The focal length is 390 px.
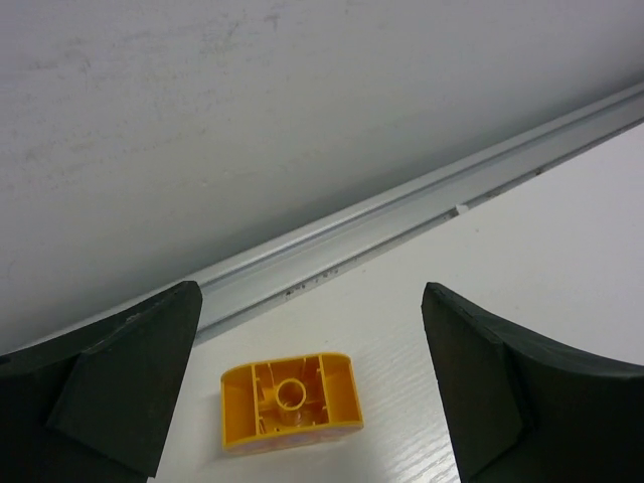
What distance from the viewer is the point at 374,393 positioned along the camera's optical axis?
0.203m

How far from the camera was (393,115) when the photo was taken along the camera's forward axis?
0.280 m

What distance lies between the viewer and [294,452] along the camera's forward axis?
0.185 meters

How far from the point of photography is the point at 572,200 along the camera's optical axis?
29.7cm

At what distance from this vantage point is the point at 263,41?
19.2 centimetres

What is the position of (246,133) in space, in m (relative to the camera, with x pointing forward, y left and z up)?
(0.226, 0.043, 0.062)

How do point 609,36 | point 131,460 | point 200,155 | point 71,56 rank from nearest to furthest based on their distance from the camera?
point 131,460
point 71,56
point 200,155
point 609,36

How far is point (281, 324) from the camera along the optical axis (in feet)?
0.735

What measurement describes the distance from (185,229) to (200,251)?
0.024 meters

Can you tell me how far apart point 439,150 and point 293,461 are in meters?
0.267

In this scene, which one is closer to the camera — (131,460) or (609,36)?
(131,460)

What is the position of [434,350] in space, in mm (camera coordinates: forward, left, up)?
(136, -39, -38)

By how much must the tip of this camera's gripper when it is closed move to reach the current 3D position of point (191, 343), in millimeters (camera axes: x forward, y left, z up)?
(-6, 42, -21)

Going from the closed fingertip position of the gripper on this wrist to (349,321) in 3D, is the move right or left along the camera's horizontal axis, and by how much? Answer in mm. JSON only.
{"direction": "right", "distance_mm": 22}

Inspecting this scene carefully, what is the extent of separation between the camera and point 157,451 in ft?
0.377

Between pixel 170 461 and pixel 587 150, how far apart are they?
1.313 feet

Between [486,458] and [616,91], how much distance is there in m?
0.508

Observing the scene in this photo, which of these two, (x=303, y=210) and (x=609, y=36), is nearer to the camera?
(x=303, y=210)

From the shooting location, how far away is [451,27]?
24.9 centimetres

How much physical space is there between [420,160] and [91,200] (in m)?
0.247

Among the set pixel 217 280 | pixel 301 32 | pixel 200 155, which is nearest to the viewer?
pixel 301 32

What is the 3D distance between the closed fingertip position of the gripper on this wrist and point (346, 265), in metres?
0.119

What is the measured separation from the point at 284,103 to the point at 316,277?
10.9 centimetres

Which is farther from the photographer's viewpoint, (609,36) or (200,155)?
(609,36)

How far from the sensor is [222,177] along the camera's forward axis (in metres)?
0.239

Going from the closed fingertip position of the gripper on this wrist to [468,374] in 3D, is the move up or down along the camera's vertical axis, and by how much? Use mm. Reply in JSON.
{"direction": "down", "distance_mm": 18}

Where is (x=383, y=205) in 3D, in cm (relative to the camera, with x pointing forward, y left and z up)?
(30.7, -4.8, 2.8)
